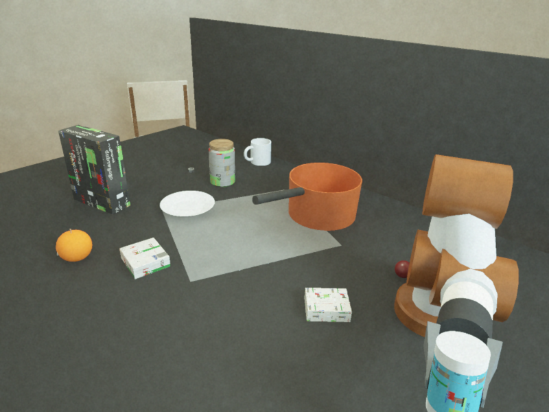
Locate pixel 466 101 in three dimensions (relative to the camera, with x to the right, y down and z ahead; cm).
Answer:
(52.5, -28.4, 110.6)

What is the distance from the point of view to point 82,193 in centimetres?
116.1

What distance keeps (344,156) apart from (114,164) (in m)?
0.762

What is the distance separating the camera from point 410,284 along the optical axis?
756 millimetres

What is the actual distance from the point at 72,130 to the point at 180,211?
36.4 centimetres

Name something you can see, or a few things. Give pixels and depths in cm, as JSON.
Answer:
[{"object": "plate", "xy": [187, 203], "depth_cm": 118.9}, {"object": "pot", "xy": [320, 203], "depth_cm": 105.1}, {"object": "mug", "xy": [259, 152], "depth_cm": 144.1}, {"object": "box", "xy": [145, 257], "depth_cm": 91.0}]

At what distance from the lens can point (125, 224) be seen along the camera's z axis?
42.65 inches

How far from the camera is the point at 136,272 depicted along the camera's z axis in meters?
0.883

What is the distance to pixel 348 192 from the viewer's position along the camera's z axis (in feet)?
3.435

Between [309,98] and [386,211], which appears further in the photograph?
[309,98]

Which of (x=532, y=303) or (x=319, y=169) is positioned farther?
(x=319, y=169)

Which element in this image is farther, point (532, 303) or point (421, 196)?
point (421, 196)

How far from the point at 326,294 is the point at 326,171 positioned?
0.486m

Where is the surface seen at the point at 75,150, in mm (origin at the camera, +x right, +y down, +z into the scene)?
(-538, -151, 1091)

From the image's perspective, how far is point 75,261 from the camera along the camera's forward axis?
3.069 ft

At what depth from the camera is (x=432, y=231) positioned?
0.728 metres

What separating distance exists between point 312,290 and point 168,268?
337mm

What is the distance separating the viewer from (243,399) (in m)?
0.640
